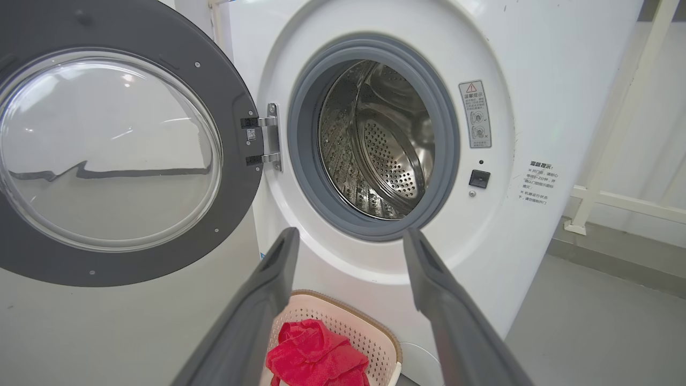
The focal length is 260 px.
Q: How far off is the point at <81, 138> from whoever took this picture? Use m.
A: 0.354
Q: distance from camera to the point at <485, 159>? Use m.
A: 0.333
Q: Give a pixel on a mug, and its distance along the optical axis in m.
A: not found
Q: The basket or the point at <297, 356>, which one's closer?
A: point at <297, 356>
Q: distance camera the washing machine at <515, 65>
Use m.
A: 0.270
